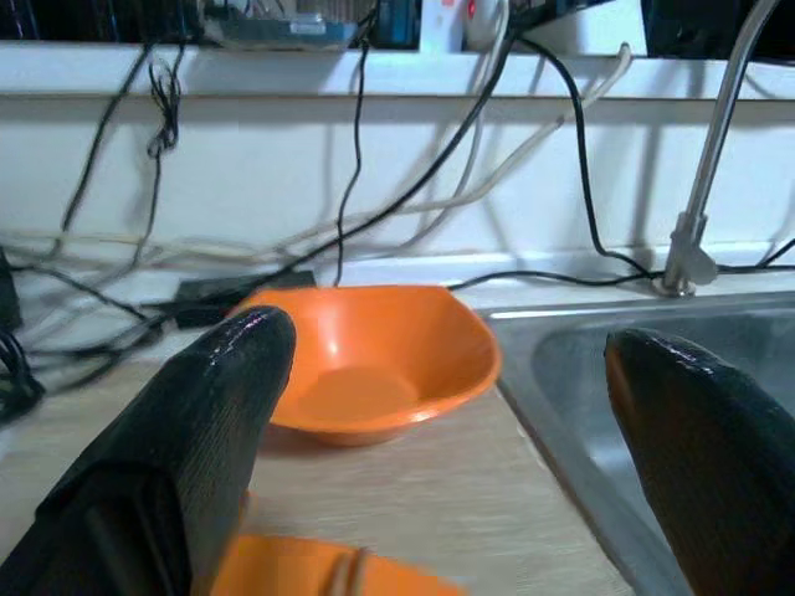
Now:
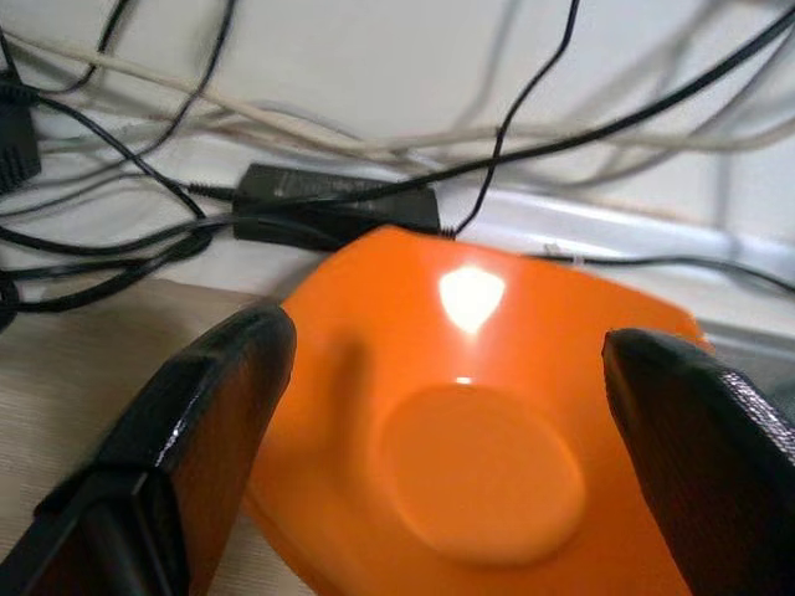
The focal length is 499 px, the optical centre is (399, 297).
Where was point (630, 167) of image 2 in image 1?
[430, 225]
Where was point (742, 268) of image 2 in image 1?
[529, 272]
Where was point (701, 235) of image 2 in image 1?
[496, 258]
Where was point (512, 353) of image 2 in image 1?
[371, 344]
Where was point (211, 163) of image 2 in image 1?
[152, 287]
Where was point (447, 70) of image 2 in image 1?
[299, 193]
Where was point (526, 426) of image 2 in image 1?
[387, 381]
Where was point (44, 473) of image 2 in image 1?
hidden
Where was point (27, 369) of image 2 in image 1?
[60, 423]
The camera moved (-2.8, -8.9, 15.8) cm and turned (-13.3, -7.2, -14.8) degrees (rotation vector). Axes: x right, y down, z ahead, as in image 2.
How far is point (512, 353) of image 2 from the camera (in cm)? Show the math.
Same point in image 1: (371, 344)
Lens distortion: small
Corrected for the turn = (371, 344) rotated by (13.3, 7.2, 14.8) degrees = (437, 228)
Parallax in y = 228 - 353 = -125 px
Pixels from centre = 228 - 297 = -69 px
Depth = (focal length * move down - pixels from centre * move ahead) / parallax = (499 * (-8.9) - (-69) * 15.8) / (-125) = (-4441.1 - (-1090.2)) / (-125) = -3350.9 / (-125) = 26.8 cm
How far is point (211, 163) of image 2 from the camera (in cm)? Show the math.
Same point in image 1: (152, 287)
Lens distortion: small
Corrected for the turn = (152, 287) rotated by (13.3, 7.2, 14.8) degrees = (242, 118)
Parallax in y = 118 - 163 = -45 px
Pixels from centre = 118 - 297 = -179 px
Depth = (focal length * move down - pixels from centre * move ahead) / parallax = (499 * (-8.9) - (-179) * 15.8) / (-45) = (-4441.1 - (-2828.2)) / (-45) = -1612.9 / (-45) = 35.8 cm
